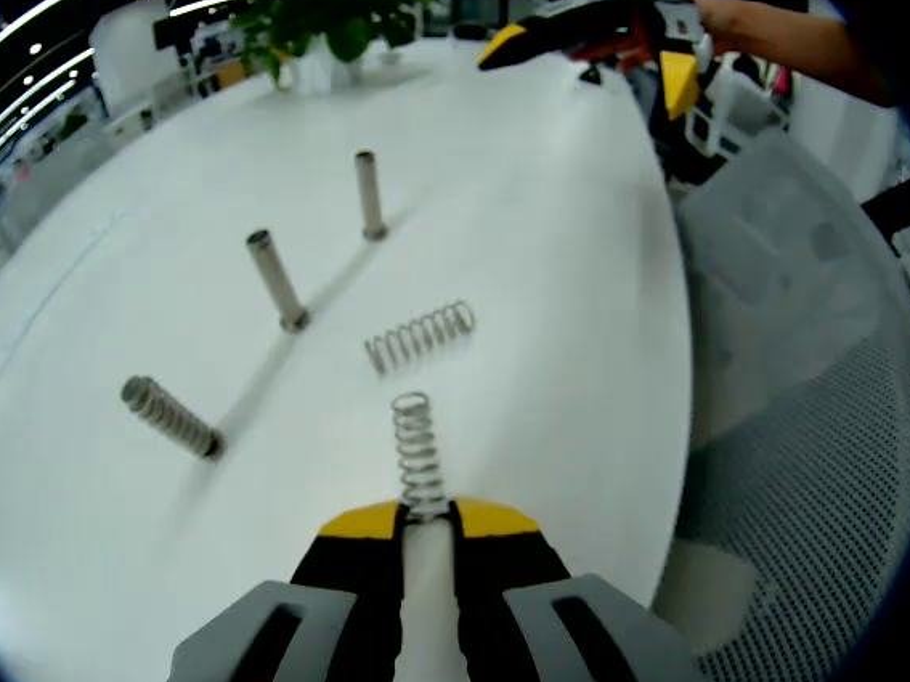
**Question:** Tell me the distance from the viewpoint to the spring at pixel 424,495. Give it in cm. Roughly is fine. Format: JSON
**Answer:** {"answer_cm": 12}

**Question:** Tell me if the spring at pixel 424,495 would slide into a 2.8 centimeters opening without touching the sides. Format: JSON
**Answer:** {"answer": true}

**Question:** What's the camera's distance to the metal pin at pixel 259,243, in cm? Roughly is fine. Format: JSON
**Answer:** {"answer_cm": 12}

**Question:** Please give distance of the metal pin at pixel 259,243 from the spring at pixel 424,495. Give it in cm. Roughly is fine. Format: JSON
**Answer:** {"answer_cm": 12}

